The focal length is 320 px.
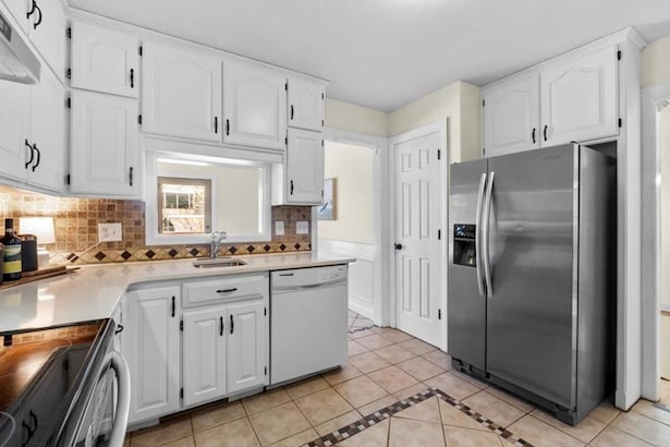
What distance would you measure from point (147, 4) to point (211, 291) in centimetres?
169

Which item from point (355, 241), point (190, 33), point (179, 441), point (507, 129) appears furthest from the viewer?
point (355, 241)

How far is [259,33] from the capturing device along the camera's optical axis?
2.12 meters

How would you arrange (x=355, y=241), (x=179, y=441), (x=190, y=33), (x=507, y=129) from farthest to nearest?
(x=355, y=241) → (x=507, y=129) → (x=190, y=33) → (x=179, y=441)

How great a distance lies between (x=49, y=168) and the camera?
5.44 feet

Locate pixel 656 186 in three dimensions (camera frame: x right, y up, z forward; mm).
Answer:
(2091, 238, 2061)

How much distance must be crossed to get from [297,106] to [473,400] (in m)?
2.53

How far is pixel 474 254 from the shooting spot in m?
2.38

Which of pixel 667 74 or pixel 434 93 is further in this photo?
pixel 434 93

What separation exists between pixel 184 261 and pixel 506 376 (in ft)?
7.92

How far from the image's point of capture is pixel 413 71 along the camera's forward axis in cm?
262

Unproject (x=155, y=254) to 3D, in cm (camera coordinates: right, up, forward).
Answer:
(-132, -23, 240)

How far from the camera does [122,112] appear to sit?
203 centimetres

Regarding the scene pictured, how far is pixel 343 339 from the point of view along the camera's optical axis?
2.53 m

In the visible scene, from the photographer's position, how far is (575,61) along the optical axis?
2.26m

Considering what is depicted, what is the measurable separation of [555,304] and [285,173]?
2062 mm

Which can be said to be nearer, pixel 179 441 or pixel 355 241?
pixel 179 441

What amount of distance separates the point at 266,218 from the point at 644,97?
2884 millimetres

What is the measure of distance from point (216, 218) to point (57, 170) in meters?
1.06

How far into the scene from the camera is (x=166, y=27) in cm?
206

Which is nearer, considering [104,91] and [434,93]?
[104,91]

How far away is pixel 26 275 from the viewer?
66.0 inches

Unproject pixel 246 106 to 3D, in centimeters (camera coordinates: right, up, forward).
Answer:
(-66, 88, 243)
